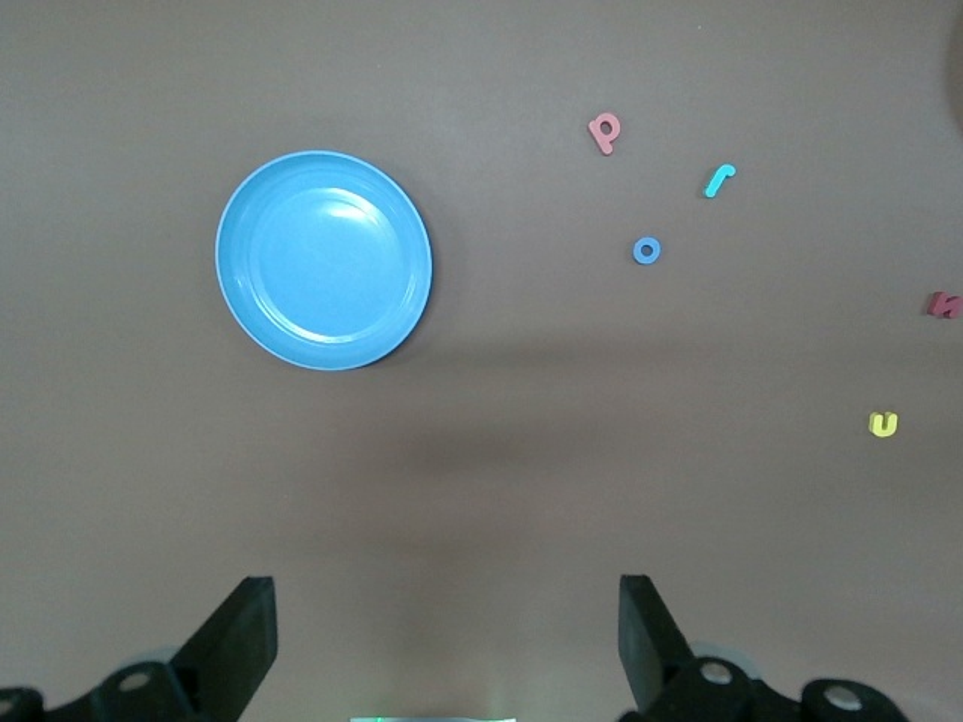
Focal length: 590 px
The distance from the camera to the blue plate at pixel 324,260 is 0.547 metres.
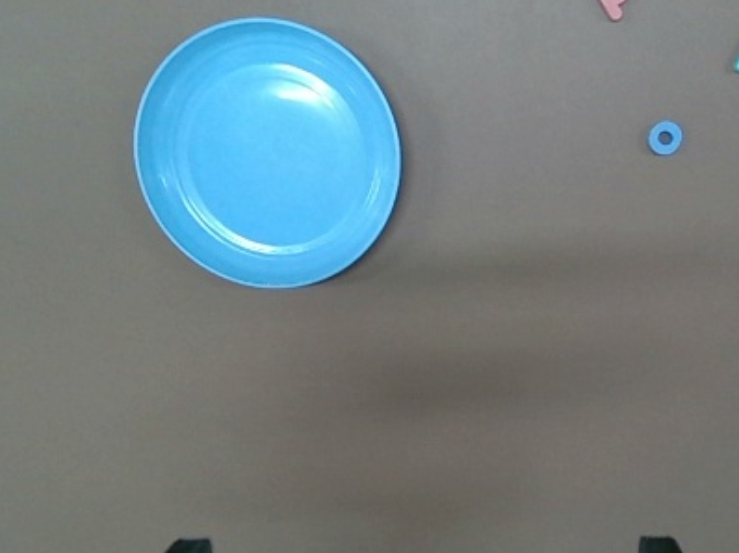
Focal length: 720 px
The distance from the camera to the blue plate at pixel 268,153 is 0.548 metres.
